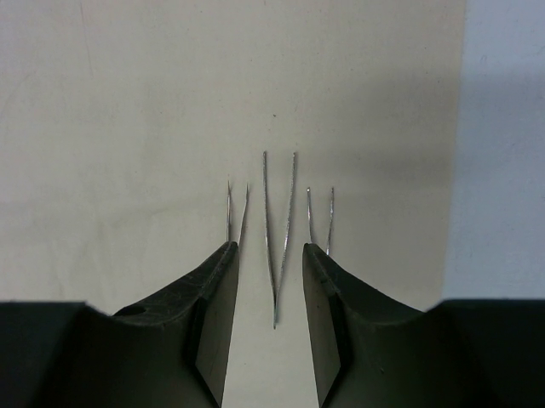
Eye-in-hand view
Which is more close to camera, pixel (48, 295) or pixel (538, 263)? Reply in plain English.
Of pixel (48, 295) and pixel (538, 263), the shallower in depth is pixel (538, 263).

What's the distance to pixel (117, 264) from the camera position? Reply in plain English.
Measured from the camera, pixel (117, 264) is 10.8 inches away.

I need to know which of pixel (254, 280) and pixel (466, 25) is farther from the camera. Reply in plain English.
Of the pair pixel (254, 280) and pixel (466, 25), the one farther out is pixel (254, 280).

